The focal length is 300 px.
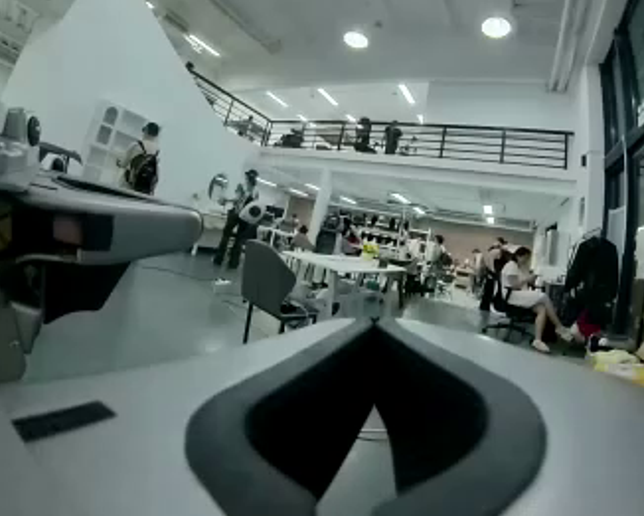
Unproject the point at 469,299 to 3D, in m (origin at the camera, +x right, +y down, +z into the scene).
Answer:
(2.569, 0.839, 5.032)

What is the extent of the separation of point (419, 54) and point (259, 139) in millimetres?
4183

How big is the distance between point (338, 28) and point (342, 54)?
637 mm

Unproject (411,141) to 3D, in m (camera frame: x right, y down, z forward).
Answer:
(1.737, -2.250, 5.341)

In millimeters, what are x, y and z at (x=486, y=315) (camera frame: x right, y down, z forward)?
(2444, 979, 4213)

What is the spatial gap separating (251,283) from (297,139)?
532.7 cm

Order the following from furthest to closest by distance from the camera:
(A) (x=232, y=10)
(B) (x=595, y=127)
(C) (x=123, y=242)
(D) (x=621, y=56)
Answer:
(A) (x=232, y=10), (B) (x=595, y=127), (D) (x=621, y=56), (C) (x=123, y=242)

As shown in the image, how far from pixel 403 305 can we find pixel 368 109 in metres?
4.282

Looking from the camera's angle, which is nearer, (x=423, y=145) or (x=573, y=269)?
(x=573, y=269)

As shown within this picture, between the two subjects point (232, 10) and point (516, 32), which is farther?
point (232, 10)

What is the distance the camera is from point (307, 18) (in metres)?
4.759

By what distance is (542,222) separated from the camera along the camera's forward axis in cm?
487.6

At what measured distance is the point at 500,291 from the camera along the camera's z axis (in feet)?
11.238

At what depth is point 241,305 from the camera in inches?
131.75

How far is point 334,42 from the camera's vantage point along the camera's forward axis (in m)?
5.310

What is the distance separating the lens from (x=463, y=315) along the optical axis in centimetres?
417.9

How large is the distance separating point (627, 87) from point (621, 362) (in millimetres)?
3497

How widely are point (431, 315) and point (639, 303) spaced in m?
2.604

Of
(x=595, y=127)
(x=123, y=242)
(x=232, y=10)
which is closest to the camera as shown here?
(x=123, y=242)

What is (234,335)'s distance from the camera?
2659 mm

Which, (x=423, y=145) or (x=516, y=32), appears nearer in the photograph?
(x=516, y=32)

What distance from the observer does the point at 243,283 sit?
2008mm

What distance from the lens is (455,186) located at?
16.775 feet
